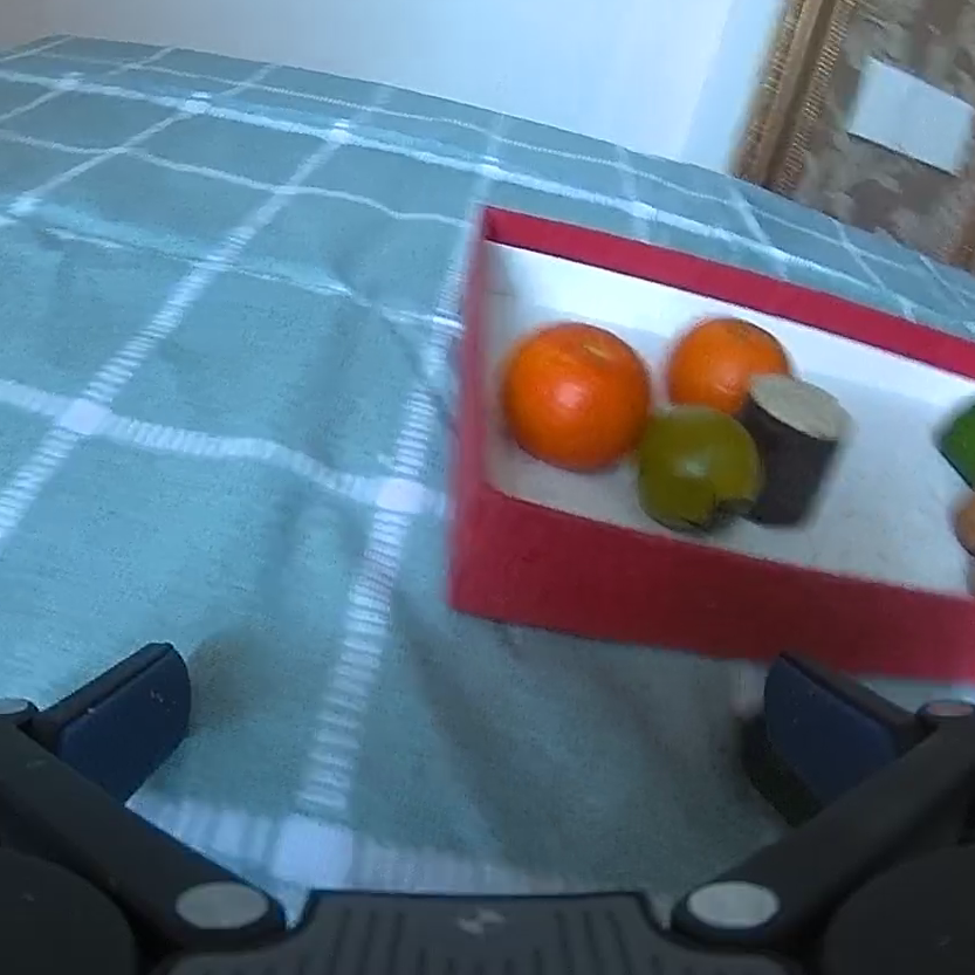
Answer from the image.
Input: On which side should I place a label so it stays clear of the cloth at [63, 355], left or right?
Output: right
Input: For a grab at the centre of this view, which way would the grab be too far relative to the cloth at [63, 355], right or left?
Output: right
